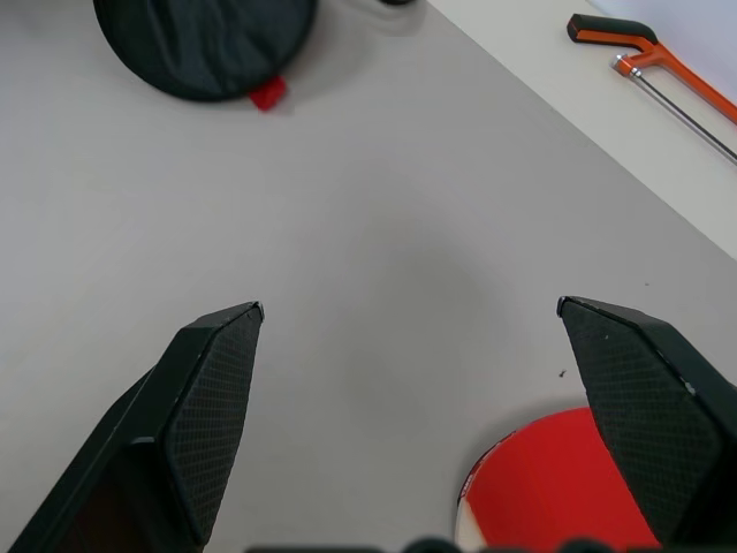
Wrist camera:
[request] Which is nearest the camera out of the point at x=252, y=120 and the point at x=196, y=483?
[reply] the point at x=196, y=483
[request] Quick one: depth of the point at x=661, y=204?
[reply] roughly 11.6 inches
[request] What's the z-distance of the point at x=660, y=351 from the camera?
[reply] roughly 2.8 inches
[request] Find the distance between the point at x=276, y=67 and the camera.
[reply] roughly 11.0 inches
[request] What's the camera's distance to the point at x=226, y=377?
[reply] roughly 3.2 inches
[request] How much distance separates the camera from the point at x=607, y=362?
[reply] roughly 3.3 inches
